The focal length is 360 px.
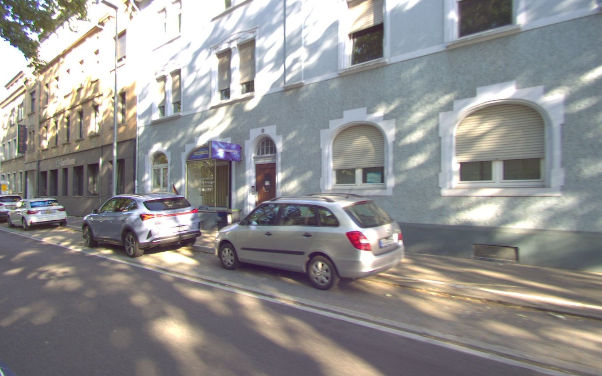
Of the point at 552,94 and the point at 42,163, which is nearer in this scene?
the point at 552,94

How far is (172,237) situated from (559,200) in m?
8.58

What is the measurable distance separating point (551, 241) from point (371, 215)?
4.09m

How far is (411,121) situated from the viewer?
30.2ft

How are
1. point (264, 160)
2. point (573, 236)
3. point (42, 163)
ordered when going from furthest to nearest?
1. point (42, 163)
2. point (264, 160)
3. point (573, 236)

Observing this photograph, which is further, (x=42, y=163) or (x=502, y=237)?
(x=42, y=163)

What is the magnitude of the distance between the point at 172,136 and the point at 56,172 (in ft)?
56.0

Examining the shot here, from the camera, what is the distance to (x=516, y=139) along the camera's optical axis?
8031 millimetres

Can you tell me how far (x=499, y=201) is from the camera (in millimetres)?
8008

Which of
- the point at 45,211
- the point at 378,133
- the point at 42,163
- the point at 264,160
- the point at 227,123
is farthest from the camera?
the point at 42,163

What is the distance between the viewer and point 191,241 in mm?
10053

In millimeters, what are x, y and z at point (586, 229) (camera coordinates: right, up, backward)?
(5384, -771, -7096)

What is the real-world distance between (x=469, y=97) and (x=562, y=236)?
3.39 meters

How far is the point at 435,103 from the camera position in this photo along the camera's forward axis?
8863 millimetres

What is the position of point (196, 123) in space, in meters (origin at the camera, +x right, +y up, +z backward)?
(-4.42, 2.67, -14.81)

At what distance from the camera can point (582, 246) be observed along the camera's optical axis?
7.08 m

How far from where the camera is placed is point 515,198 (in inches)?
309

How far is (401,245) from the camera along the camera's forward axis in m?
6.24

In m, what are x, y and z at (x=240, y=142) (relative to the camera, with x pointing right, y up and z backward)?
(-2.24, 1.63, -13.07)

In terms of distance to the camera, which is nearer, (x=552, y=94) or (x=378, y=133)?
(x=552, y=94)

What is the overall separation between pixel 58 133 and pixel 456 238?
2827 centimetres

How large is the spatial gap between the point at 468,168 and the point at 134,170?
15.6 metres

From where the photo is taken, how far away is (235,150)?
12765 mm
